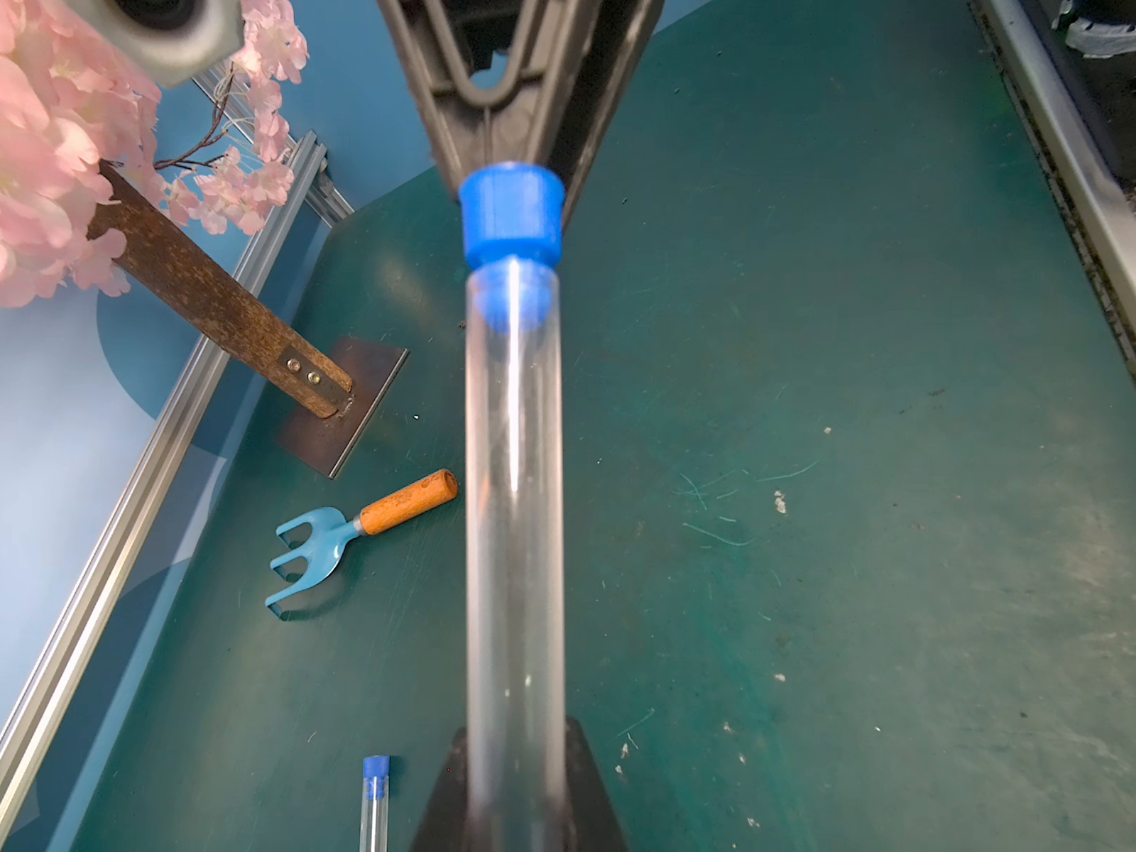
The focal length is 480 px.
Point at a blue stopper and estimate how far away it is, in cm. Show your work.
Position in the image: (498, 220)
Edges: (462, 216), (560, 214)
Size in pixels = √((560 − 462)² + (216 − 214)²) = 98 px
True size ≈ 1.4 cm
Depth = focal length × true size / size in pixels = 480 × 1.4 / 98 = 6.9 cm
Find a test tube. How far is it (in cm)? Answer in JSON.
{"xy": [374, 765], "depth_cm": 28.2}
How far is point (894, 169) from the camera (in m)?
0.283
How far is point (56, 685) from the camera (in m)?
0.393
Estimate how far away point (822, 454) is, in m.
0.237
